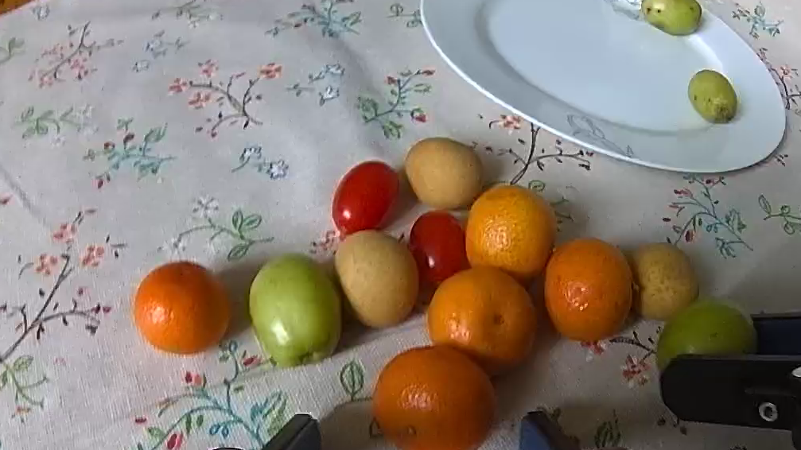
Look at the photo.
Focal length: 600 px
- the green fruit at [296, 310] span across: 2.7 cm
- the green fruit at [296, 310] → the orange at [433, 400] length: 4.8 cm
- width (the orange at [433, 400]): 3.3 cm
